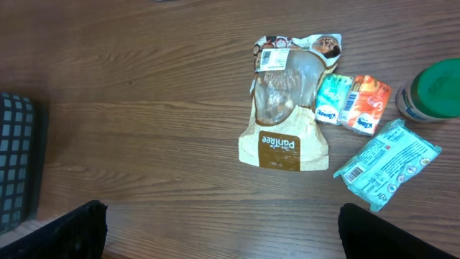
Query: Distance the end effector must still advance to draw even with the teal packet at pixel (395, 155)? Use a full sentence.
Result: The approach-axis offset between the TCP and the teal packet at pixel (395, 155) is 20.5 cm.
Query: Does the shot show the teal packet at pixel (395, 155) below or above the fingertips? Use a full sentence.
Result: In the shot, the teal packet at pixel (395, 155) is above the fingertips.
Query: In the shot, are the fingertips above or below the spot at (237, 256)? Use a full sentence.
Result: The fingertips appear above the spot at (237, 256) in the shot.
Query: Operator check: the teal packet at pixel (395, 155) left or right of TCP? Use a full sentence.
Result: For alignment with the teal packet at pixel (395, 155), the direction of travel is right.
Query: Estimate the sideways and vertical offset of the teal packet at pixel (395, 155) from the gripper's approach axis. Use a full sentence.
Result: The in-plane displacement from the gripper axis to the teal packet at pixel (395, 155) amounts to 23.1 cm right and 9.6 cm down.
